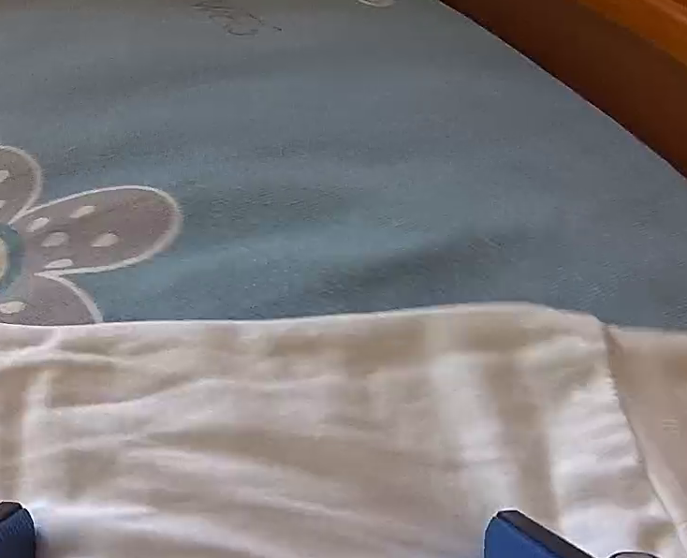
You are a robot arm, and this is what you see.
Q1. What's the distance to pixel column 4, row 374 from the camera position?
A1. Pixel column 4, row 374 sits about 163 millimeters away.

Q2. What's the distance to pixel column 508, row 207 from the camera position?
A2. Pixel column 508, row 207 sits about 250 millimeters away.

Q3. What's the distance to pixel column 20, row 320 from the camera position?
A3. Pixel column 20, row 320 sits about 184 millimeters away.

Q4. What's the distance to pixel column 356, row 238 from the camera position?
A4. Pixel column 356, row 238 sits about 224 millimeters away.

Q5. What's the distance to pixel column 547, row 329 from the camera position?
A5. Pixel column 547, row 329 sits about 184 millimeters away.

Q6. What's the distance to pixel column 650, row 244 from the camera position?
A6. Pixel column 650, row 244 sits about 245 millimeters away.

